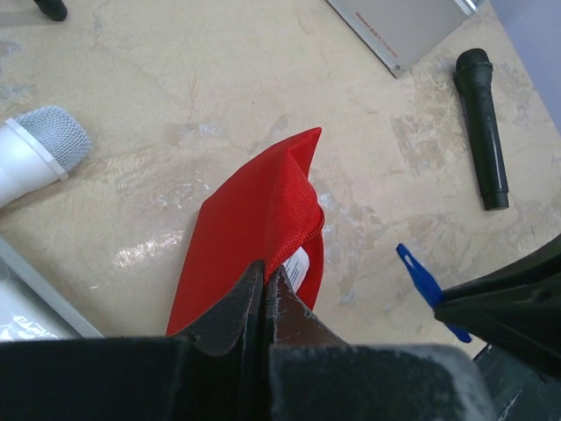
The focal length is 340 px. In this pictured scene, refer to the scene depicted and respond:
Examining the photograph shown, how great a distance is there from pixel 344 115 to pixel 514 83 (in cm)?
39.4

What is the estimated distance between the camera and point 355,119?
404 mm

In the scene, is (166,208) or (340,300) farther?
(340,300)

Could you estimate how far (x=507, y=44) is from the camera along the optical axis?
24.10 inches

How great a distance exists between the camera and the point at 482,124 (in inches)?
18.39

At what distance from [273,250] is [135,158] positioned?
20.9 cm

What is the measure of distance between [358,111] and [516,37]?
0.452 meters

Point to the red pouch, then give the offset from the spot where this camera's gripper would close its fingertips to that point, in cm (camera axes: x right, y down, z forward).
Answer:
(254,219), offset (-0.7, -2.1, 1.3)

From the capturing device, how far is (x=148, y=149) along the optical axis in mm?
292

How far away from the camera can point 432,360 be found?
3.3 cm

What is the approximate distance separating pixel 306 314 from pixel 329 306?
0.249 m

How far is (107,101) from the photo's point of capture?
28.8 cm

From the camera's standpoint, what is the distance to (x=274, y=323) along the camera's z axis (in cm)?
8.3

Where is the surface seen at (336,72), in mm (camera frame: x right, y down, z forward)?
(60, -169, 410)

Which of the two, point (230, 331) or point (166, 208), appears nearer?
point (230, 331)

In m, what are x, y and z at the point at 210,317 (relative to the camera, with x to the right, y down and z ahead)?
(-0.019, 0.027, 0.088)

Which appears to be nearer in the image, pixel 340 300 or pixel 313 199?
pixel 313 199

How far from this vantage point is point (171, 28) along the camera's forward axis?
1.085 ft
